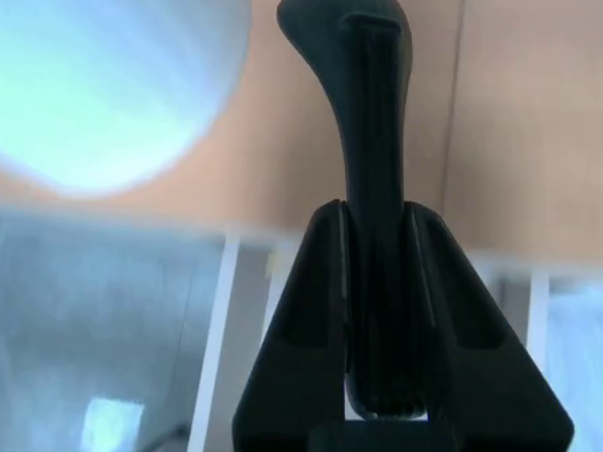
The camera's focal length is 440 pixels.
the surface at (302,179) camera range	10.0 inches.
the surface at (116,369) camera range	45.9 inches.
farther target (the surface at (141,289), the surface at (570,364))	The surface at (141,289).
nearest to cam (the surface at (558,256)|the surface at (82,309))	The surface at (558,256).
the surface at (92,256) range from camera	48.6 inches.
